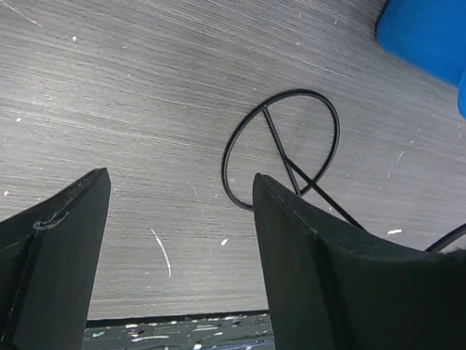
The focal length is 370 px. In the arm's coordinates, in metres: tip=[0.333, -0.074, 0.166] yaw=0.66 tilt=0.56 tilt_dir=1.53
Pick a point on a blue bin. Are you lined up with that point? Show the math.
Blue bin: at (432, 22)
Going straight down, the gripper lands at: (104, 72)
Error right in the image: about 0.255 m
Error up in the image: about 0.036 m
Image right, in the arm's axes = (cos(yaw), sin(yaw)) = (cos(0.66), sin(0.66)) = (0.790, 0.613)
Image up, in the arm's axes = (-sin(yaw), cos(yaw)) = (-0.613, 0.790)
Move = error right * image right + error up * image up = 0.255 * (0.790, 0.613) + 0.036 * (-0.613, 0.790) = (0.179, 0.185) m
Target = tip + move = (0.333, -0.074) + (0.179, 0.185) = (0.512, 0.111) m
Length of the move = sqrt(0.179^2 + 0.185^2) = 0.257 m
Lined up (within 0.02 m)? 0.257 >= 0.02, so no
